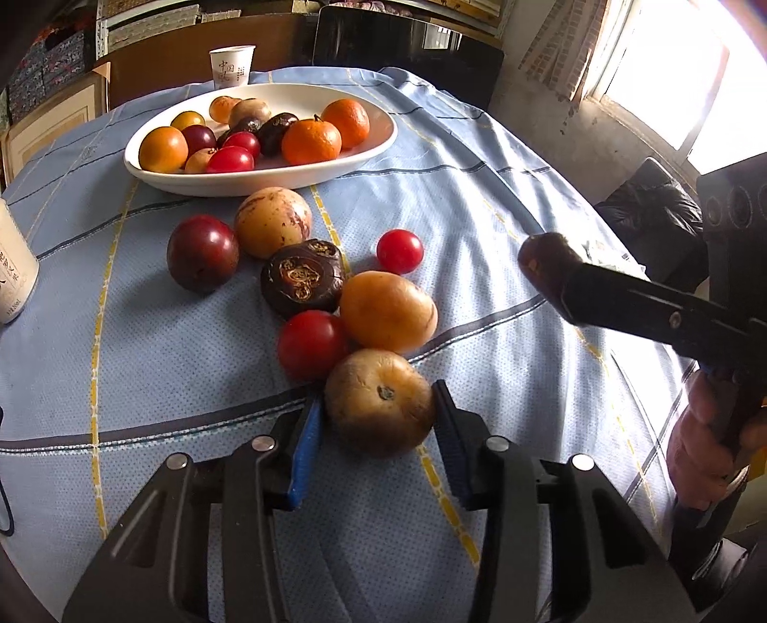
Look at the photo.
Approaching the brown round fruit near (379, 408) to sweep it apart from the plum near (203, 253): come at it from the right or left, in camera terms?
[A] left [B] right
A

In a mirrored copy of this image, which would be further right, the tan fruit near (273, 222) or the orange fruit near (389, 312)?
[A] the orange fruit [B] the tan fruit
B

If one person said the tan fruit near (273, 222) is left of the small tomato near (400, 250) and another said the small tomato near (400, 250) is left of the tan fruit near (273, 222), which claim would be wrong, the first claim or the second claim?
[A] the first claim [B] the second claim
B

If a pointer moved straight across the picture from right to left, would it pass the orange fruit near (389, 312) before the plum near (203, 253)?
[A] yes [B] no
A

